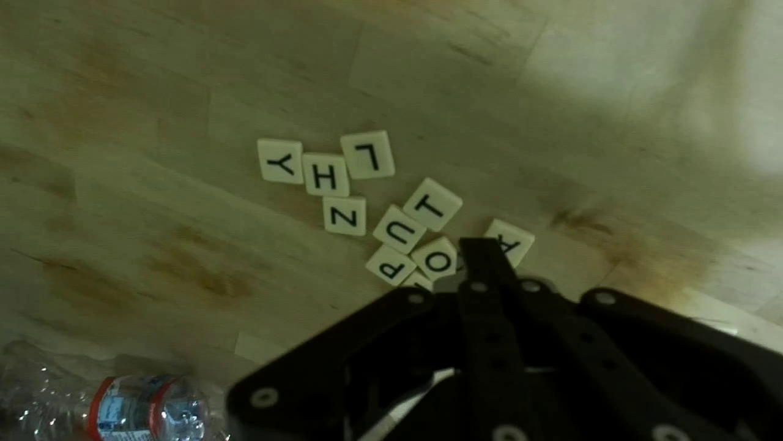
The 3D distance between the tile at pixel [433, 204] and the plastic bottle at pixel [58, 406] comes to 27 centimetres.
